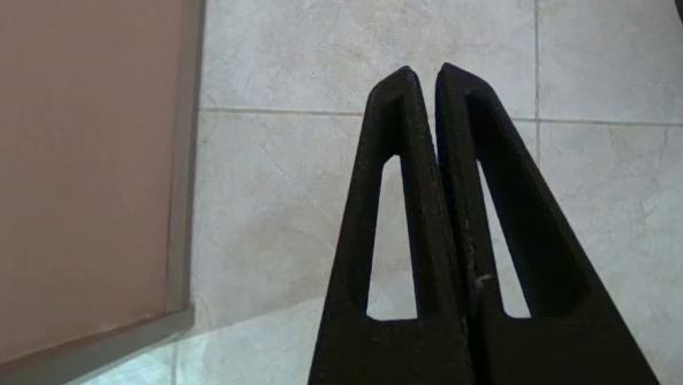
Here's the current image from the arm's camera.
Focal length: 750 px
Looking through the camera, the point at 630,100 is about 68.2 centimeters away.
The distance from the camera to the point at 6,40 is 34.4 centimeters.
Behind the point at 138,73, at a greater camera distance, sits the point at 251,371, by 14.1 centimeters.
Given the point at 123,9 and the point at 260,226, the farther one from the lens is the point at 260,226.
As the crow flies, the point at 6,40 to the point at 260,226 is 35.2 centimeters.
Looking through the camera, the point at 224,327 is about 66.4 centimeters away.
